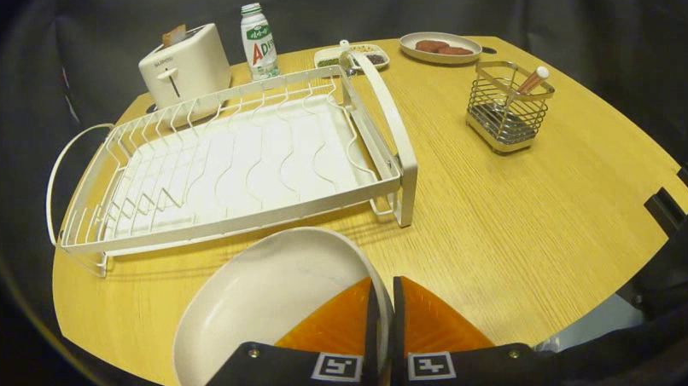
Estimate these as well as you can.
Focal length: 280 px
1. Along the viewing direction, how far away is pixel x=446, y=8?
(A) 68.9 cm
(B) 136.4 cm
A
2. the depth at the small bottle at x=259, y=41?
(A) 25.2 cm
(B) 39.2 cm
B
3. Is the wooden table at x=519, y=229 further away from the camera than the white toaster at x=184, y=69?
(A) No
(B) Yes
A
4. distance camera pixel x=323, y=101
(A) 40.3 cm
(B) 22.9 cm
A
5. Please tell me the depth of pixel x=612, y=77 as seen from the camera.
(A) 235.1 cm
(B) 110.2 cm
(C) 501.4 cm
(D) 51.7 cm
D
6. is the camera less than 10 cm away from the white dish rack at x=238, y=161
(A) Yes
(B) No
B
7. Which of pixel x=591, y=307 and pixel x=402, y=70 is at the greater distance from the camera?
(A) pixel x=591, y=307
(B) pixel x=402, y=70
B
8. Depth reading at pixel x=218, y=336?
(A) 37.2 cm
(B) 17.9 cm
B
